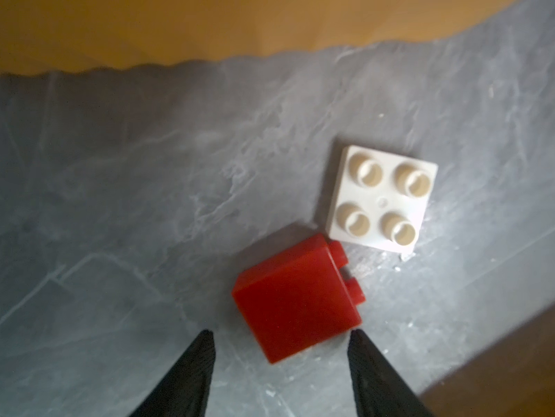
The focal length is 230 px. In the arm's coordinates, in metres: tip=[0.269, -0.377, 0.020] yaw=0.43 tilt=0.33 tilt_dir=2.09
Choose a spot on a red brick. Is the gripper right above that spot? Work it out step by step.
Red brick: at (297, 300)
Where the gripper would land: (284, 344)
Error right in the image ≈ 0.005 m
Error up in the image ≈ 0.022 m
Image right, in the arm's axes = (cos(yaw), sin(yaw)) = (cos(0.43), sin(0.43)) = (0.909, 0.417)
Image up, in the arm's axes = (-sin(yaw), cos(yaw)) = (-0.417, 0.909)
Move = error right × image right + error up × image up = 0.005 × (0.909, 0.417) + 0.022 × (-0.417, 0.909) = (-0.005, 0.022) m
New position = tip + move = (0.269, -0.377) + (-0.005, 0.022) = (0.264, -0.355) m
Length of the move = √((-0.005)² + 0.022²) = 0.023 m
Lined up (within 0.02 m)? 0.023 ≥ 0.02, so no
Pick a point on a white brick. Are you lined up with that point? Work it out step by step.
White brick: at (382, 198)
Where the gripper would land: (284, 344)
Error right in the image ≈ 0.034 m
Error up in the image ≈ 0.056 m
Image right, in the arm's axes = (cos(yaw), sin(yaw)) = (cos(0.43), sin(0.43)) = (0.909, 0.417)
Image up, in the arm's axes = (-sin(yaw), cos(yaw)) = (-0.417, 0.909)
Move = error right × image right + error up × image up = 0.034 × (0.909, 0.417) + 0.056 × (-0.417, 0.909) = (0.008, 0.065) m
New position = tip + move = (0.269, -0.377) + (0.008, 0.065) = (0.277, -0.312) m
Length of the move = √(0.008² + 0.065²) = 0.065 m
Lined up (within 0.02 m)? 0.065 ≥ 0.02, so no
